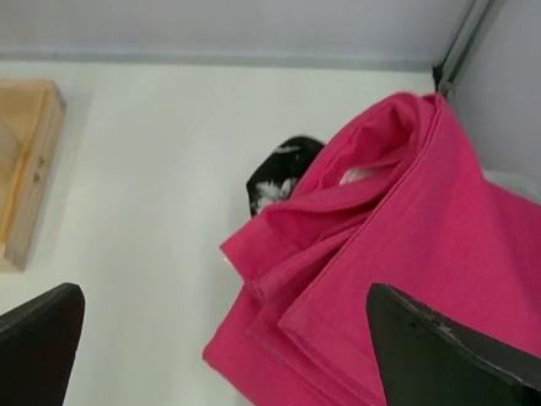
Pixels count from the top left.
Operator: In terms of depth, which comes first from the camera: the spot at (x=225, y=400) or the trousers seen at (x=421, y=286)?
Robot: the trousers seen at (x=421, y=286)
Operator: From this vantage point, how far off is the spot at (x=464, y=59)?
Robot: 693 mm
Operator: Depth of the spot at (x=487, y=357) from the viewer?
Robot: 91 mm
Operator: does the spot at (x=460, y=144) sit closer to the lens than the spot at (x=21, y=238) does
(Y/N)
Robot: Y
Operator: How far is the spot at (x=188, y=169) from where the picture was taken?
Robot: 596 mm
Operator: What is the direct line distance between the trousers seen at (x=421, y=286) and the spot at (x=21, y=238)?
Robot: 419 mm
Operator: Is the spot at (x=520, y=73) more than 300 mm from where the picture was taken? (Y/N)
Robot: Y
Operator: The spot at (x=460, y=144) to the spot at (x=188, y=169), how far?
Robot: 340 mm
